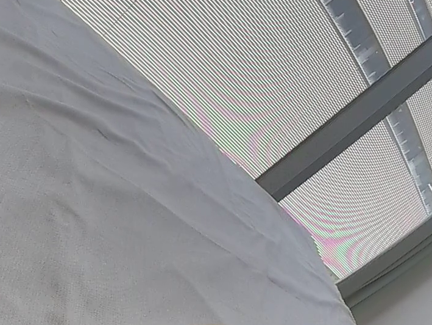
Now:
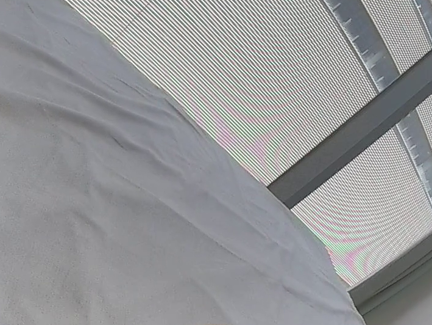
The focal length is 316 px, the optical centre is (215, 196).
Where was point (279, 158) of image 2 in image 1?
[268, 150]
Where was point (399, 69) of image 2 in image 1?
[390, 63]
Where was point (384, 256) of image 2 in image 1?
[373, 249]
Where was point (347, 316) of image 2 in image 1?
[334, 308]
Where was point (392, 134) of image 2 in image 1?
[383, 128]
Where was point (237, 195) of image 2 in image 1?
[223, 187]
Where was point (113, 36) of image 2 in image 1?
[101, 28]
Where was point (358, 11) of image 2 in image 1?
[347, 5]
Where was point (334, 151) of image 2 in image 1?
[322, 144]
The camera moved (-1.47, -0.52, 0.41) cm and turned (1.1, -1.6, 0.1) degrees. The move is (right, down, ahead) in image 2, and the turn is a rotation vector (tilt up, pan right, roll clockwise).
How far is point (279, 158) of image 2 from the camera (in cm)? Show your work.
Match in image 1: (268, 150)
Lens distortion: small
With the camera's turn undone = (268, 150) rotated by (-1.1, 1.6, -0.1) degrees = (277, 156)
Parallax in x = 277 - 279 = -2 px, too small to triangulate
Depth ≈ 150.8 cm
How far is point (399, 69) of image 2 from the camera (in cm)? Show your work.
Match in image 1: (390, 63)
Lens distortion: too large to triangulate
Depth ≈ 133.2 cm
